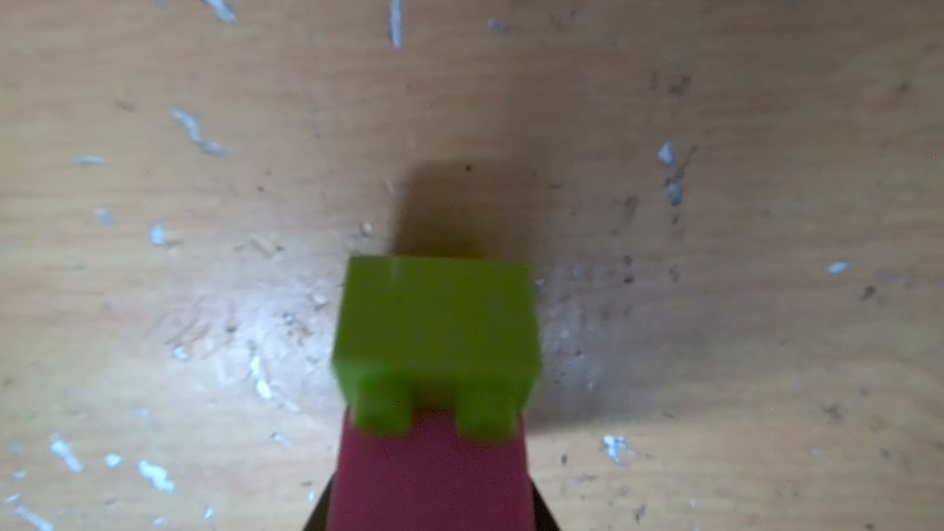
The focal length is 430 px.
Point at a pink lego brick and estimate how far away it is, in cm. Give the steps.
Position in the image: (421, 487)
Opposite edges: (331, 496), (532, 510)
Span in pixels = sqrt((532 - 331)^2 + (510 - 496)^2) = 201 px
Physical span: about 3.3 cm
Depth = focal length * physical span / span in pixels = 430 * 3.3 / 201 = 7.1 cm
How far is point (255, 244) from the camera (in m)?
0.091
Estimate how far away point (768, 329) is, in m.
0.092
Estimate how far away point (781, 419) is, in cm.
10.0
